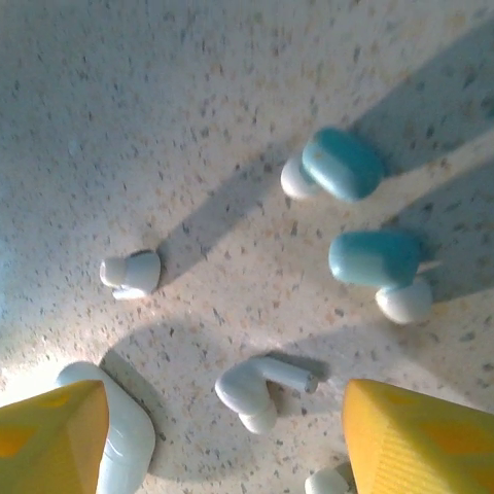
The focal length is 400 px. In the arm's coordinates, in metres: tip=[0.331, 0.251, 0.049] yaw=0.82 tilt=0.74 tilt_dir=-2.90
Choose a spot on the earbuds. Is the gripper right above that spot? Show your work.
Earbuds: pixel (258, 386)
Going straight down, the gripper lands at: (303, 354)
Gap right in the picture ≈ -0.012 m
Gap up in the picture ≈ -0.011 m
Picture right, in the arm's axes = (cos(yaw), sin(yaw)) = (cos(0.82), sin(0.82)) = (0.682, 0.731)
Picture up, in the arm's axes = (-sin(yaw), cos(yaw)) = (-0.731, 0.682)
Move = gap right × picture right + gap up × picture up = -0.012 × (0.682, 0.731) + (-0.011) × (-0.731, 0.682) = (0.000, -0.016) m
New position = tip + move = (0.331, 0.251) + (0.000, -0.016) = (0.331, 0.235) m
Distance to move = √(0.000² + (-0.016)²) = 0.016 m
Lined up (within 0.02 m)? 0.016 < 0.02, so yes
